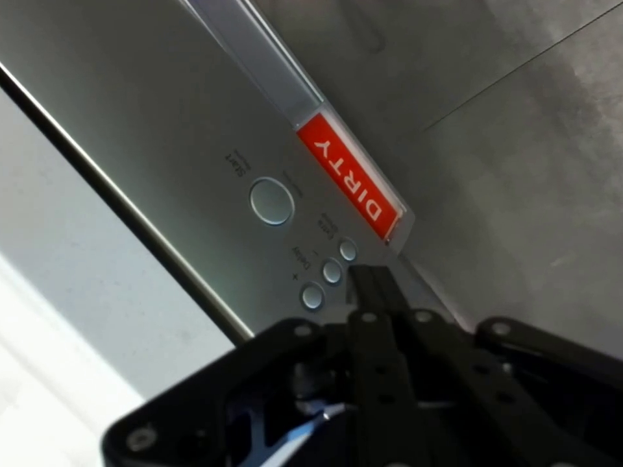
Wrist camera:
Of the pair point [375, 93] and the round silver button near [271, 202], the one farther out is point [375, 93].
The distance from the camera to point [111, 364] comes out to 0.143 metres.
The distance of point [367, 246] from the round silver button near [271, 202] is about 0.057 metres.
Relative to the camera, point [588, 35] sits at a depth of 0.768 metres.
